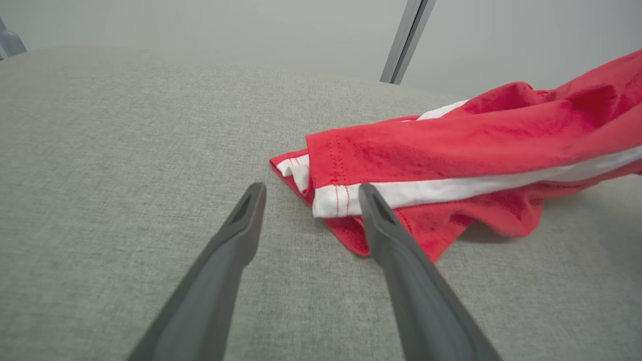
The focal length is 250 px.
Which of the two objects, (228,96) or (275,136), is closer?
(275,136)

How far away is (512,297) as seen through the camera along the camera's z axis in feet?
0.460

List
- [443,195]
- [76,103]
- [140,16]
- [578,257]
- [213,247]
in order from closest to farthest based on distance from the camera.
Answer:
[213,247] < [443,195] < [578,257] < [76,103] < [140,16]

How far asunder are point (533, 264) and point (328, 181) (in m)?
0.148

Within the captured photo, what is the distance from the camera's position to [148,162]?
0.167 m

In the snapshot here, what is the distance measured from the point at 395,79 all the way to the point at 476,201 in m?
0.591

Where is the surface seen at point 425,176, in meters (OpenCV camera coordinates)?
(0.061, 0.002, 0.145)

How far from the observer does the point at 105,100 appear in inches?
8.49

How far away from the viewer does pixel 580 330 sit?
0.133 metres

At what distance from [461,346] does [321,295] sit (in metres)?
0.084

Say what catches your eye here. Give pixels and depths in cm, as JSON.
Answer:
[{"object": "garment", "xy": [452, 146], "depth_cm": 14.9}]

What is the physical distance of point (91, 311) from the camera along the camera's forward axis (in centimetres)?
10.3

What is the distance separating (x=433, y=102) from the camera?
321 mm

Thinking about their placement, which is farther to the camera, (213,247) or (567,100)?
(567,100)

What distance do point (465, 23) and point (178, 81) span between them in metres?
0.643

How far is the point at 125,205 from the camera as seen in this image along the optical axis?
141 millimetres

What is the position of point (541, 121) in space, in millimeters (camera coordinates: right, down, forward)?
(150, -35, 163)

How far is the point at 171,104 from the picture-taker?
223 millimetres
